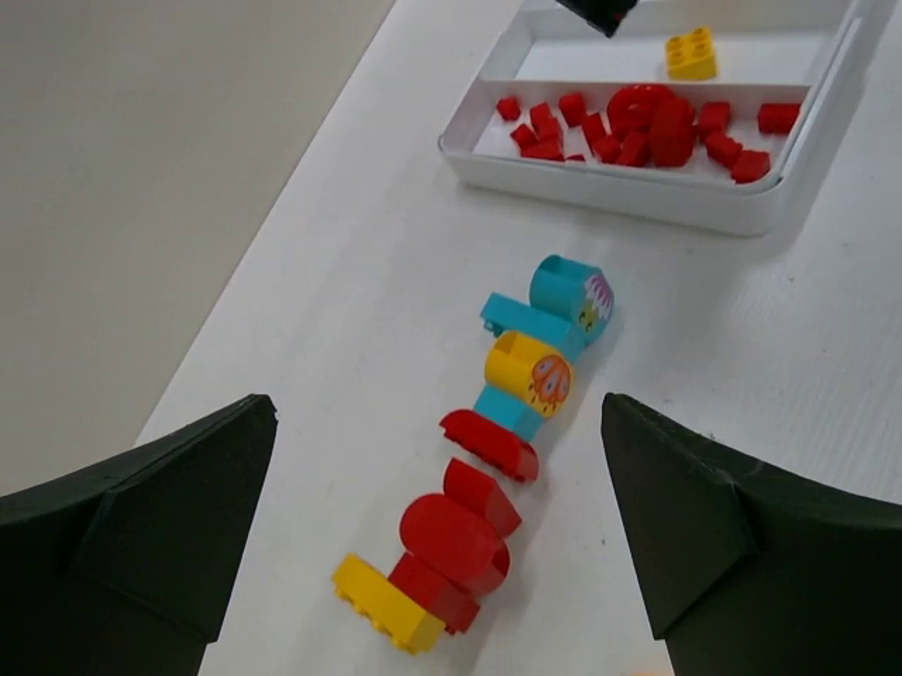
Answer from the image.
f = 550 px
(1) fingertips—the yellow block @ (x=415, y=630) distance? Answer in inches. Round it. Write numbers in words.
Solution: eight inches
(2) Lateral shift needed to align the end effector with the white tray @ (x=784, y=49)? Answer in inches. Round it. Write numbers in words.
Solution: nine inches right
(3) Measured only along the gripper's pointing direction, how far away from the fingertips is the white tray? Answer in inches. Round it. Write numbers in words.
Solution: thirteen inches
